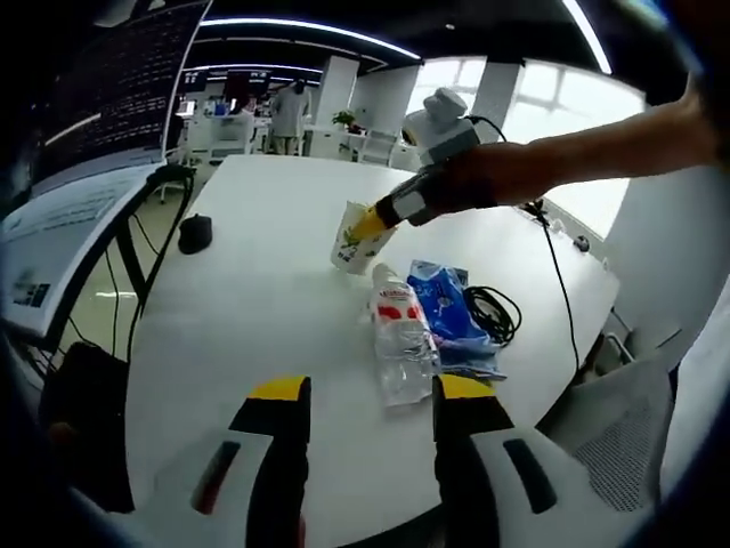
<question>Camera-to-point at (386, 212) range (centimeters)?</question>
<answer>24.9</answer>
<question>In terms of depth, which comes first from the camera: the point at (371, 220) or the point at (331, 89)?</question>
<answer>point at (371, 220)</answer>
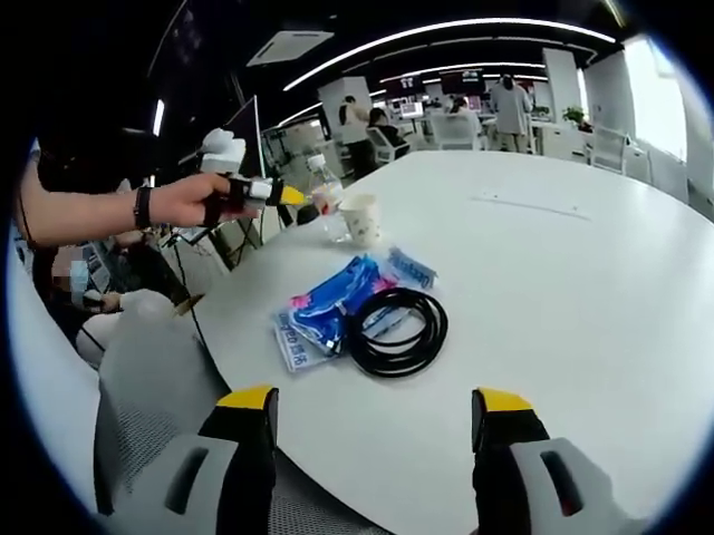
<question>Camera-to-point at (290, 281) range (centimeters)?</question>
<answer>40.3</answer>
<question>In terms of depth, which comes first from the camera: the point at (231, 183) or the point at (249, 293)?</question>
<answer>point at (231, 183)</answer>
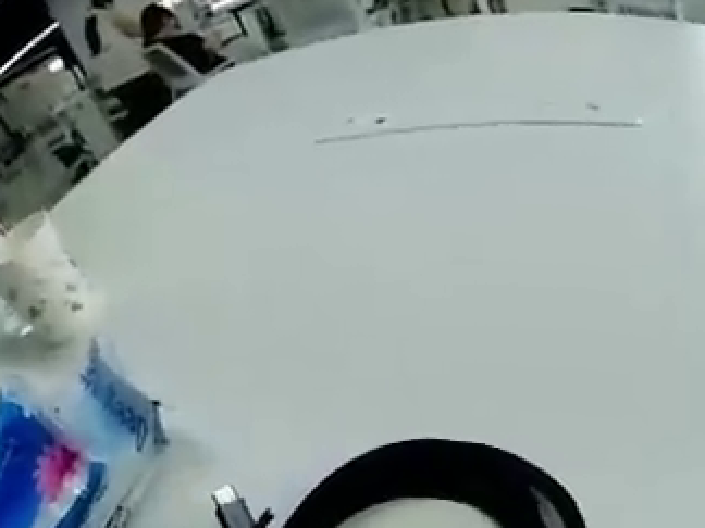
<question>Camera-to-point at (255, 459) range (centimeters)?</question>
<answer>17.0</answer>
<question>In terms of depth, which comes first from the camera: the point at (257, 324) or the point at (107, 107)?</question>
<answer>point at (257, 324)</answer>
